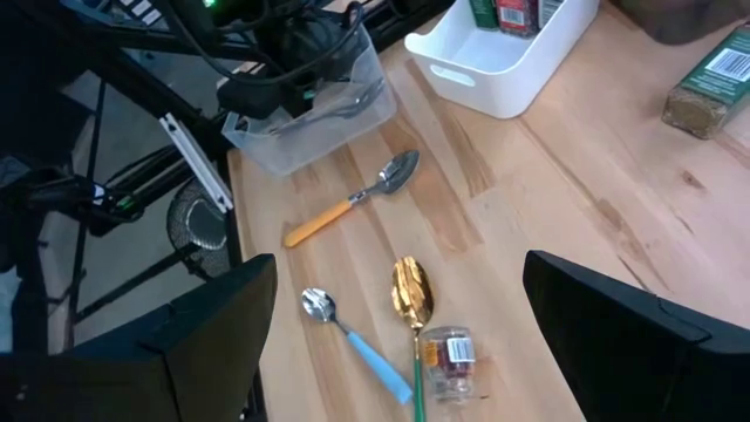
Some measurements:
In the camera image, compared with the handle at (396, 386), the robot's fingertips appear higher.
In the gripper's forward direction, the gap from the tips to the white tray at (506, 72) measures 27 centimetres.
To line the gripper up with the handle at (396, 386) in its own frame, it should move 1 centimetre right and 21 centimetres down.
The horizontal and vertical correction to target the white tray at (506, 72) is 11 centimetres right and 5 centimetres up.
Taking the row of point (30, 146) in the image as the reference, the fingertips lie below it.
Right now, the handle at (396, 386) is 26 centimetres from the gripper tips.
